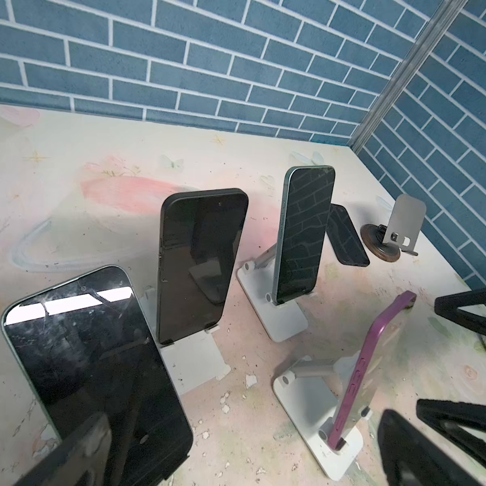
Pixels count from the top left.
Q1. Is my hand nearer to the dark phone at (78, 336) or to the white stand at (194, 361)?
A1. The dark phone.

